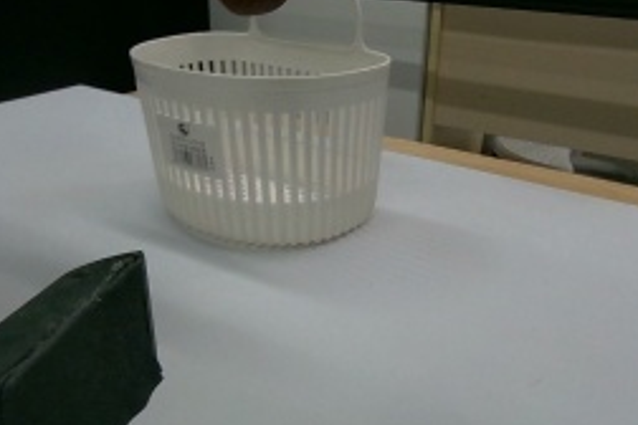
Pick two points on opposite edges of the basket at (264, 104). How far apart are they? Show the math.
Real span ~ 13.8 cm
Edge pixels: (149, 128), (387, 79)
Apparent span = sqrt((387 - 149)**2 + (128 - 79)**2) = 243 px
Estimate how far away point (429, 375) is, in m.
0.232
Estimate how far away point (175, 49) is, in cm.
37.1
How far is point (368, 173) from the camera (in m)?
0.330
